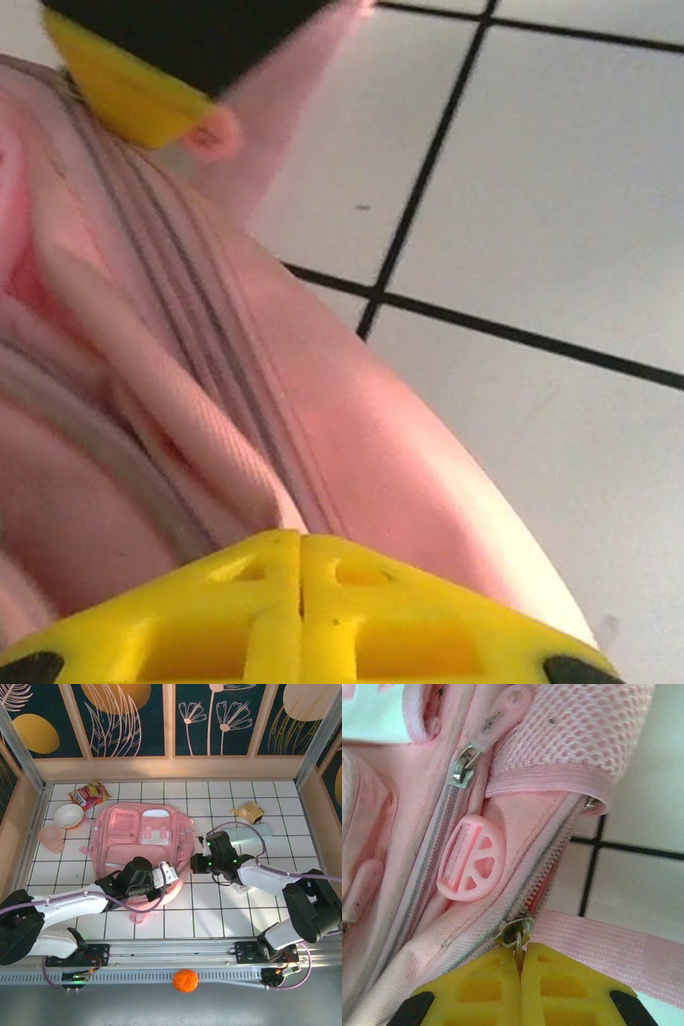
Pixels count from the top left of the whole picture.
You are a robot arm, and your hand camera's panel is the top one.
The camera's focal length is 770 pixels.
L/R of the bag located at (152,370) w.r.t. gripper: Left.
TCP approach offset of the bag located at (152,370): 4.8 centimeters.
